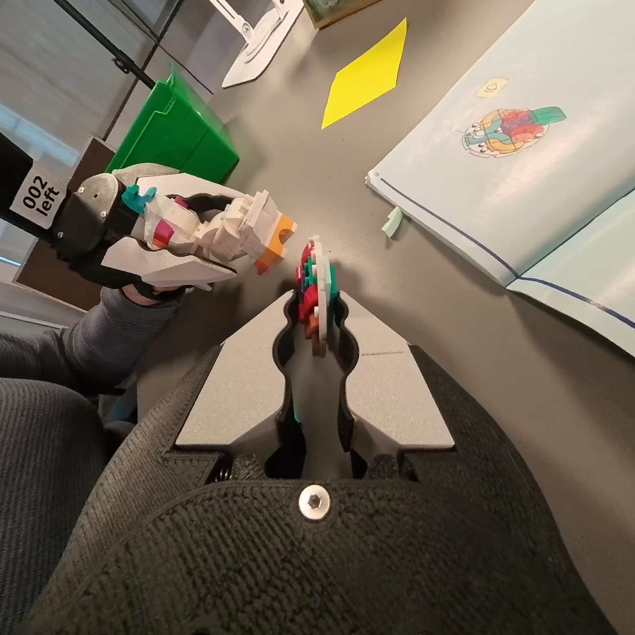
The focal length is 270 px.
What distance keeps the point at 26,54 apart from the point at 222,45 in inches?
51.33

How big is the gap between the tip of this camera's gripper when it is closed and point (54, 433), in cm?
26.9

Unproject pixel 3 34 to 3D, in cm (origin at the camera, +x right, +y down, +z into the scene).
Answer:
(-201.4, -181.9, 171.0)

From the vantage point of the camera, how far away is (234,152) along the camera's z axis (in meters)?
0.366

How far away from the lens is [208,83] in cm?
221.5

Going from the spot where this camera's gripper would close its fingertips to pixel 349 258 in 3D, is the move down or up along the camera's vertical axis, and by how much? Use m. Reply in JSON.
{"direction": "up", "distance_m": 0.027}

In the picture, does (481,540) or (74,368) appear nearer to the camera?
(481,540)

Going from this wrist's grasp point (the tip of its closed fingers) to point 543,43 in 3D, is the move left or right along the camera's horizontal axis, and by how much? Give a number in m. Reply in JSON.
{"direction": "right", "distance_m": 0.122}

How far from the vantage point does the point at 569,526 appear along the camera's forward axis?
84mm

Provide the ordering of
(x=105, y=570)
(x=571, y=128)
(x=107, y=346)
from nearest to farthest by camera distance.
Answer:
(x=105, y=570)
(x=571, y=128)
(x=107, y=346)

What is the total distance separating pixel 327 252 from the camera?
19.9 centimetres

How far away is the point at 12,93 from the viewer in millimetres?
1863

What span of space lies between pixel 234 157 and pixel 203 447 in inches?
15.94

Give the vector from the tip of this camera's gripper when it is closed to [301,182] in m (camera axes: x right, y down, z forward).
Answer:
(-0.015, -0.116, 0.102)

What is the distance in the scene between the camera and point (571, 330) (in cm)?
10.0

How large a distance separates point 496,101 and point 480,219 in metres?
0.078

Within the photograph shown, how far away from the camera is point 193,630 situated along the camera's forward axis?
3.7 cm

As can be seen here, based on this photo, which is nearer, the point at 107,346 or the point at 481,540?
the point at 481,540

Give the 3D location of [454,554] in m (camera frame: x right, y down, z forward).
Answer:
(0.023, 0.039, 0.044)

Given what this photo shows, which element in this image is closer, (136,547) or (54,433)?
(136,547)

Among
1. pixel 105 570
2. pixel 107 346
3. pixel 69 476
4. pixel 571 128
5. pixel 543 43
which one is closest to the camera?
pixel 105 570

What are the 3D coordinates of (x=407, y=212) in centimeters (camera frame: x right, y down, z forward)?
(5.5, -6.4, 16.1)

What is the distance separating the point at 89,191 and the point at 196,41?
286.2 cm

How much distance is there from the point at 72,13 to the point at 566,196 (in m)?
1.157

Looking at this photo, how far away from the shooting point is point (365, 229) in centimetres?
18.2

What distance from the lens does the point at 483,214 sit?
0.129 metres

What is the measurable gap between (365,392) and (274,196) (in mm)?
255
